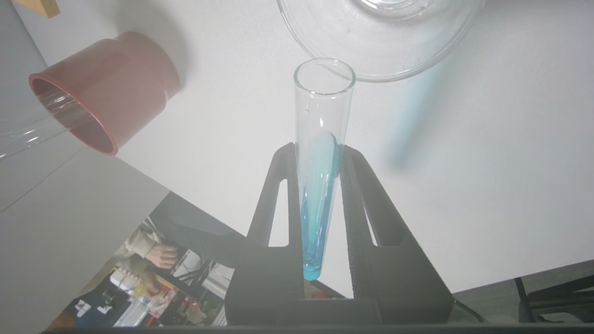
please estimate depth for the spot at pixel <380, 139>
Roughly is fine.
The z-distance from the camera to the spot at pixel <380, 139> is 232 millimeters.
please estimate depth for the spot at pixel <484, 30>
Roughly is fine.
Along the camera's viewing axis, the spot at pixel <484, 30> is 150 millimeters out.
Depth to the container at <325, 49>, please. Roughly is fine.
The range from the camera to the container at <325, 49> is 200 millimeters.
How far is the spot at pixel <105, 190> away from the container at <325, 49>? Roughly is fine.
The spot at pixel <105, 190> and the container at <325, 49> are 678 millimeters apart.
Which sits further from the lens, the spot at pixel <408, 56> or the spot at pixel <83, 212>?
Looking at the spot at pixel <83, 212> and the spot at pixel <408, 56>, the one further back is the spot at pixel <83, 212>.
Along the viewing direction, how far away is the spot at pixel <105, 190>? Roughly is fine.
From the viewpoint of this photo, the spot at pixel <105, 190> is 684 millimeters away.
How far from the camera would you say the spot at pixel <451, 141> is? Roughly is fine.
The z-distance from the camera to the spot at pixel <451, 141> is 203 millimeters.
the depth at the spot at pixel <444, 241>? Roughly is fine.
From where the picture was taken, the spot at pixel <444, 241> is about 281 millimeters away.
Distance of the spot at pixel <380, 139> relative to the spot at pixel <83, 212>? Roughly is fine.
distance from the spot at pixel <83, 212> to the spot at pixel <380, 139> is roughly 683 millimeters
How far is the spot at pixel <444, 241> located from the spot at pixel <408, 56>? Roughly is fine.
Between the spot at pixel <444, 241> and the spot at pixel <408, 56>, the distance is 200 millimeters.
